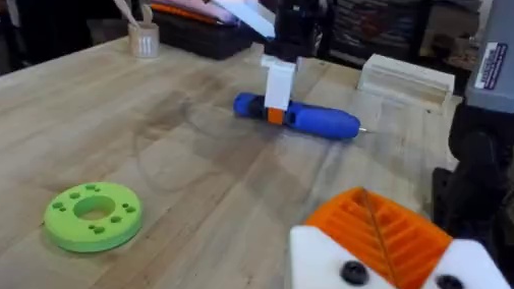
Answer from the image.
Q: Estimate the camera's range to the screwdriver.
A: About 58.6 cm
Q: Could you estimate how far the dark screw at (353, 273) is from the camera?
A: About 11.1 cm
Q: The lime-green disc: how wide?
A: About 9.0 cm
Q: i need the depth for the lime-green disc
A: About 39.1 cm
